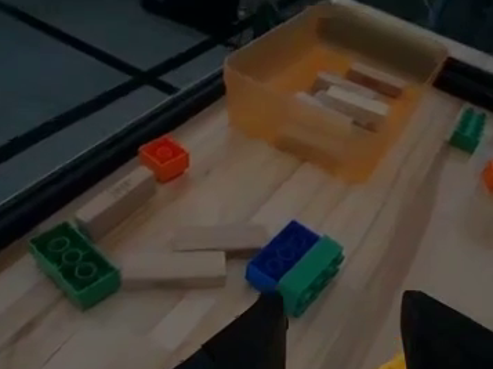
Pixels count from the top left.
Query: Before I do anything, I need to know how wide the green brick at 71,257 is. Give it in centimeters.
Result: 3.5 centimeters
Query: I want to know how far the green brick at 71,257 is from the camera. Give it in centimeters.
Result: 31.9 centimeters
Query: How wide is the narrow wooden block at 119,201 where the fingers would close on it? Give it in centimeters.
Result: 2.7 centimeters
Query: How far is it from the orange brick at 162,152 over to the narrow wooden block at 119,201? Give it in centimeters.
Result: 7.1 centimeters
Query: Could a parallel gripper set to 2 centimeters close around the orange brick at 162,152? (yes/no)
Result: no
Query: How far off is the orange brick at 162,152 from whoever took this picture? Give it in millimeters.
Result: 405 millimeters
